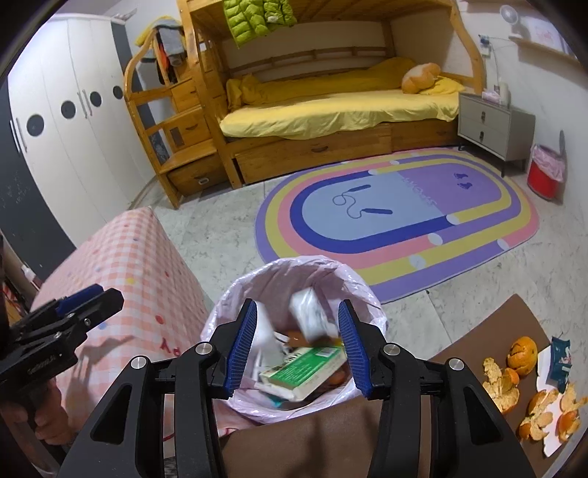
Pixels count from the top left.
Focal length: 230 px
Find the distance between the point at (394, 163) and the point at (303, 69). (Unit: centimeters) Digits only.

170.9

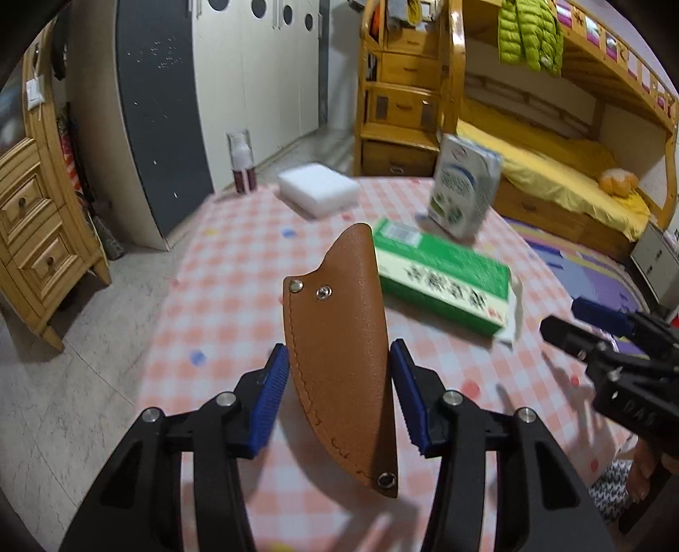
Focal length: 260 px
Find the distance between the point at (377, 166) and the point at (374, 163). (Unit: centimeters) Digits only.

2.1

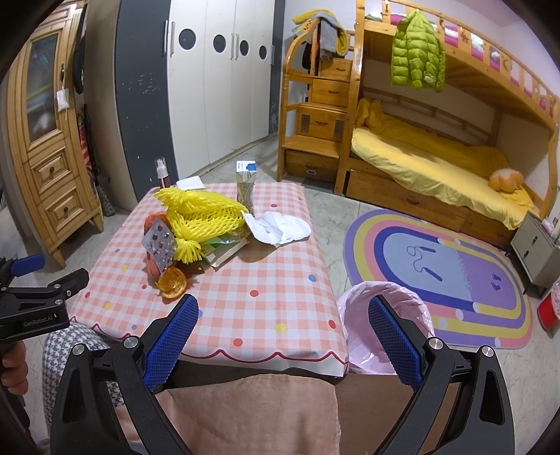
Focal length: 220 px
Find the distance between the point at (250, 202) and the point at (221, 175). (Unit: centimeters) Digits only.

137.1

